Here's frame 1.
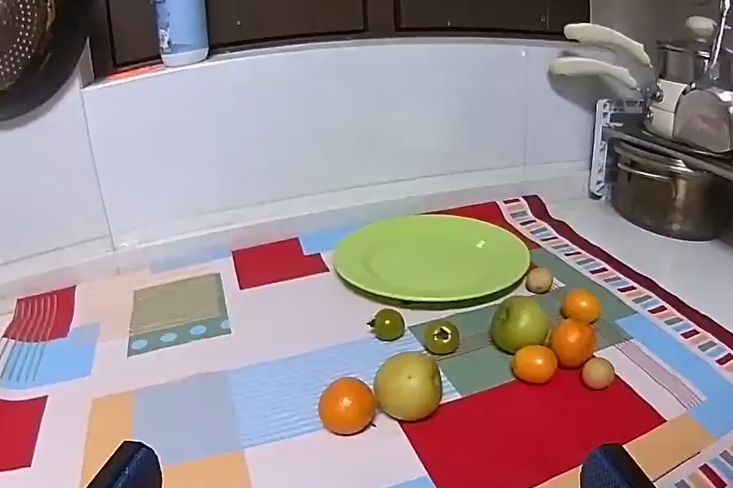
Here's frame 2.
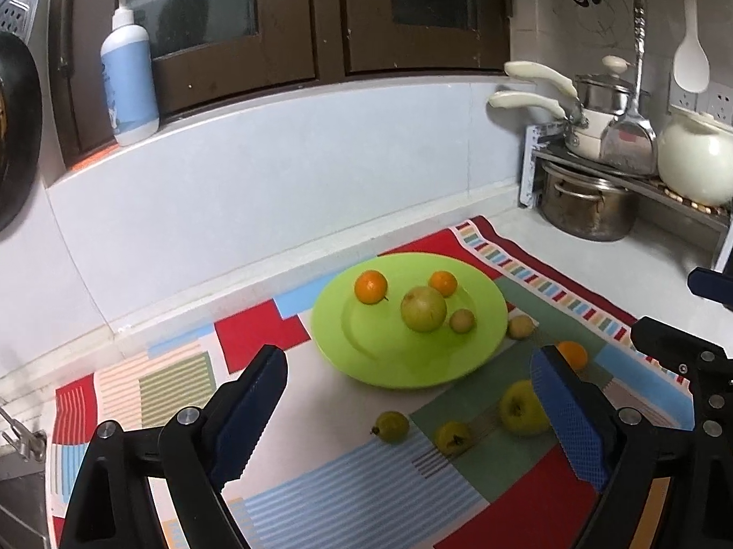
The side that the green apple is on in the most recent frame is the right.
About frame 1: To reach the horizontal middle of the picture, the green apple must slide left.
